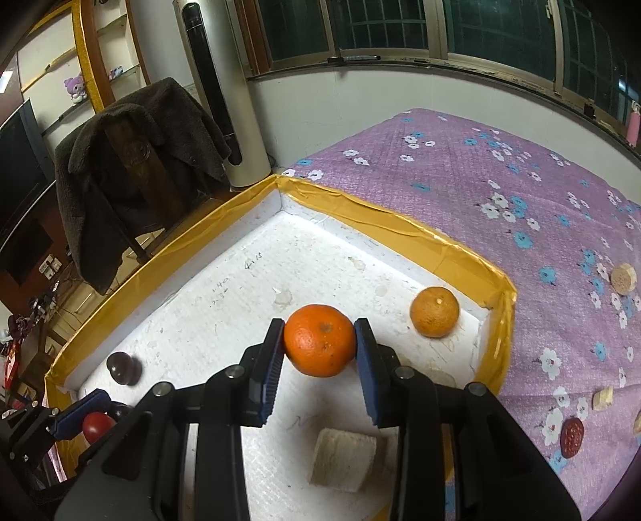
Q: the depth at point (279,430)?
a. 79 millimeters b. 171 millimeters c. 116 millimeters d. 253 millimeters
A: c.
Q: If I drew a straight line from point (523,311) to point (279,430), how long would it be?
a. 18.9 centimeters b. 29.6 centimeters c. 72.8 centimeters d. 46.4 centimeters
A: a.
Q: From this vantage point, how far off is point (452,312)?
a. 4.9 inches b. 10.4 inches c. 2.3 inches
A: a.
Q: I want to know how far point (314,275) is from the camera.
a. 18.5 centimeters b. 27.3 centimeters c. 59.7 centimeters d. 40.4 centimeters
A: a.
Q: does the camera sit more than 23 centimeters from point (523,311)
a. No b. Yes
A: a.
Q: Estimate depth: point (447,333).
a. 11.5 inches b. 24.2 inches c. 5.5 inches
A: c.
